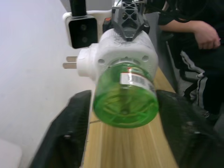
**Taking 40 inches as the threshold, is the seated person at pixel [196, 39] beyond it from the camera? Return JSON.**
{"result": false}

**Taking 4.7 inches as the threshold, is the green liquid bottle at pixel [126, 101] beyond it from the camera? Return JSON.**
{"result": false}

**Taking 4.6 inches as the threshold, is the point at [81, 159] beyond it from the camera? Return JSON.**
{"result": false}

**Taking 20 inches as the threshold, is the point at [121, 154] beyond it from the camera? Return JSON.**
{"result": false}

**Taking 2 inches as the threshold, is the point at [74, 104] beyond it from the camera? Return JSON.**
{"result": true}

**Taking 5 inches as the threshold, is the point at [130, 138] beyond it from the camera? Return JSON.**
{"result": true}

